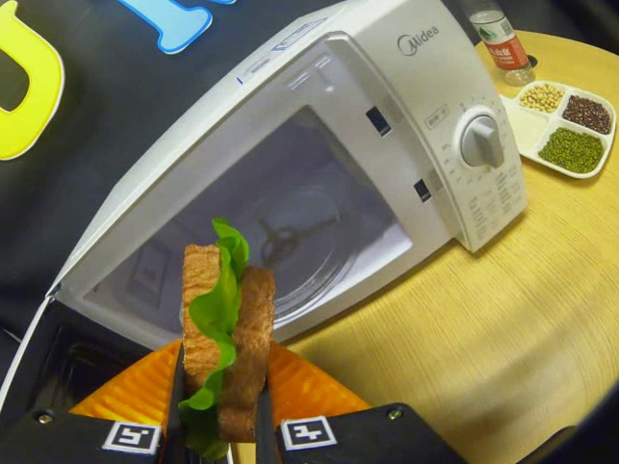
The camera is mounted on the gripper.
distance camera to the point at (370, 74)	6 inches
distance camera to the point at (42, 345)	6 inches
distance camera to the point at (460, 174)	8 inches
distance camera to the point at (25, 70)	11 inches
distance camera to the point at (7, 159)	14 inches
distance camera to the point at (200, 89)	17 inches
